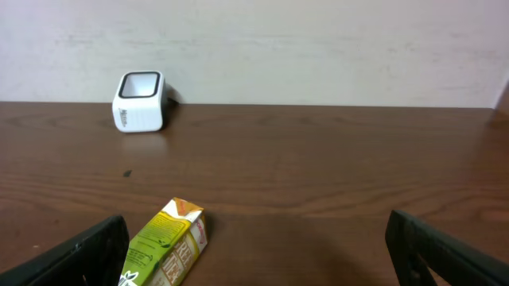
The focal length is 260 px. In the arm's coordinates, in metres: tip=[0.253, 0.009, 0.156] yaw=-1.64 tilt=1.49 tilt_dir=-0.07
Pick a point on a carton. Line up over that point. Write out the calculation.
Carton: pixel (167, 245)
Spot straight below the gripper: below the image
Gap right in the image ≈ -0.072 m
Gap up in the image ≈ 0.076 m
Image right, in the arm's axes = (cos(yaw), sin(yaw)) = (cos(-1.64), sin(-1.64)) = (-0.069, -0.998)
Image up, in the arm's axes = (-sin(yaw), cos(yaw)) = (0.998, -0.069)
Move = gap right × image right + gap up × image up = -0.072 × (-0.069, -0.998) + 0.076 × (0.998, -0.069) = (0.081, 0.067) m
New position = tip + move = (0.253, 0.009) + (0.081, 0.067) = (0.334, 0.076) m
Distance to move = √(0.081² + 0.067²) = 0.105 m
Lined up already (within 0.02 m)? 0.105 ≥ 0.02, so no
